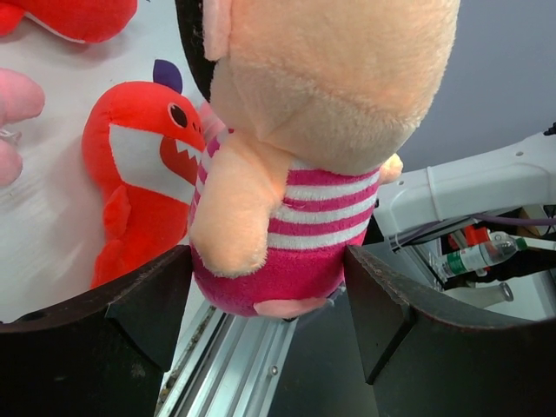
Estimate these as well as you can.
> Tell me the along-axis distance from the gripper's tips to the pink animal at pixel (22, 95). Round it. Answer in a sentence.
The axial distance from the jaws to the pink animal at pixel (22, 95) is 5 in.
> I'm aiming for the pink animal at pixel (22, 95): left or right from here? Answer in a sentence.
Relative to my fingers, the pink animal at pixel (22, 95) is on my left.
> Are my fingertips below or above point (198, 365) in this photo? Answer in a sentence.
In the photo, the fingertips are above point (198, 365).
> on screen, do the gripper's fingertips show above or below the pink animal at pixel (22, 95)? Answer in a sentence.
In the image, the gripper's fingertips are below the pink animal at pixel (22, 95).
